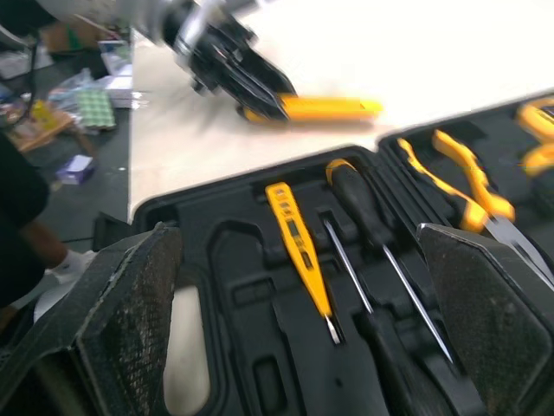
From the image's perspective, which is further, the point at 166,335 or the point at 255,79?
the point at 255,79

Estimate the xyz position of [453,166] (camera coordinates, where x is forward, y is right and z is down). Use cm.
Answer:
(24.7, 12.9, -3.2)

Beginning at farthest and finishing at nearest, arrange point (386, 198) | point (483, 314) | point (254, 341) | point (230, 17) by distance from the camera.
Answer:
point (230, 17) > point (386, 198) > point (254, 341) > point (483, 314)

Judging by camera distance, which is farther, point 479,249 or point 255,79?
point 255,79

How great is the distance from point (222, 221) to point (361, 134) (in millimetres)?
152

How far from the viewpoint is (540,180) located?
22.7 cm

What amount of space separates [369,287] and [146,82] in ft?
1.222

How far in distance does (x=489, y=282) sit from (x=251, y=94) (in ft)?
0.892

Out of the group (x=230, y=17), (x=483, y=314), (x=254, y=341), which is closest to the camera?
(x=483, y=314)

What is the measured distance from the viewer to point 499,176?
23.5cm

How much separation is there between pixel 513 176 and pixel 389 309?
13.6 cm

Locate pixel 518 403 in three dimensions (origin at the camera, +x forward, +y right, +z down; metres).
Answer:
(0.060, 0.043, 0.035)

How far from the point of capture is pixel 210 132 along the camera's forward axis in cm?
33.6

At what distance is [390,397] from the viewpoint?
0.162 metres

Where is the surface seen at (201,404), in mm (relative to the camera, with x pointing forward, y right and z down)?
(175, -40, 101)

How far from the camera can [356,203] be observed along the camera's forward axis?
9.23 inches

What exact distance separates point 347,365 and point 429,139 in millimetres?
190

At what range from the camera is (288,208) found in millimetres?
244

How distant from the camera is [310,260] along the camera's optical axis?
0.216 metres

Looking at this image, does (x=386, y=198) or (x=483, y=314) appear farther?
(x=386, y=198)

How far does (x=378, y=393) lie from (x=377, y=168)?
0.151 meters

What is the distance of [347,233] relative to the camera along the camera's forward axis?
227mm

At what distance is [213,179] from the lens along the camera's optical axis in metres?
0.291
